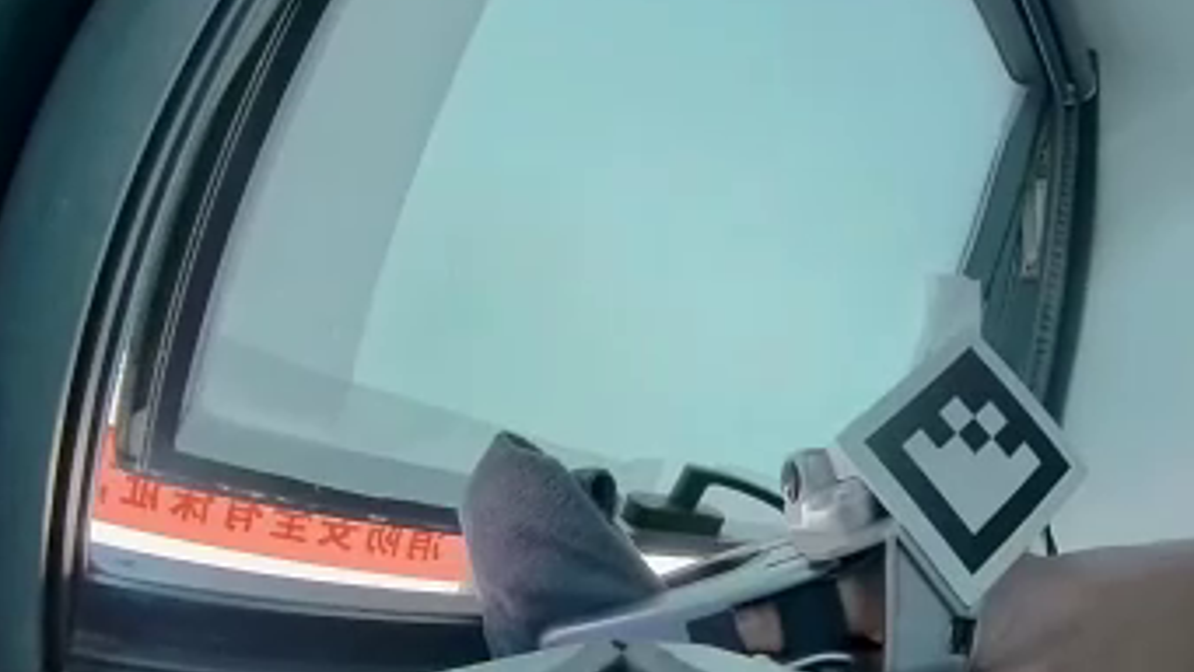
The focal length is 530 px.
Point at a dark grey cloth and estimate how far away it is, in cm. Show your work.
Location: (547, 544)
Opposite edges: (472, 561), (610, 501)
Apparent size = sqrt((610 - 472)^2 + (561 - 501)^2) = 150 px
Actual size ≈ 5.9 cm
Distance from the camera = focal length * actual size / apparent size = 530 * 5.9 / 150 = 20.8 cm
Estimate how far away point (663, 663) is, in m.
0.096
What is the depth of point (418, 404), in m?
0.342
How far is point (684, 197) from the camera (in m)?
0.410
